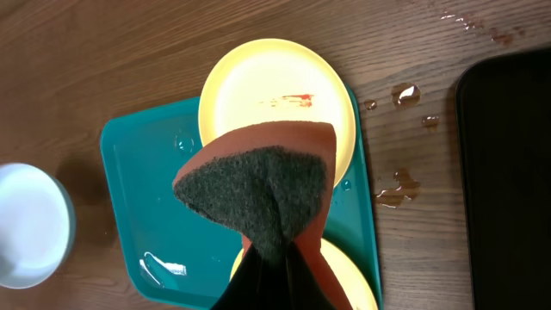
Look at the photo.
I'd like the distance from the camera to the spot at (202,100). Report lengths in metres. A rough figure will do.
0.33 m
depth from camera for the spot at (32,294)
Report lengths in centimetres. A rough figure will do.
67 cm
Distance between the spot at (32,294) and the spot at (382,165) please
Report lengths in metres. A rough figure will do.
0.86 m
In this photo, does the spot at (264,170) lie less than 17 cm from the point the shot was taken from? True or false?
true
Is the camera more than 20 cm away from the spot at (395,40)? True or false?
true
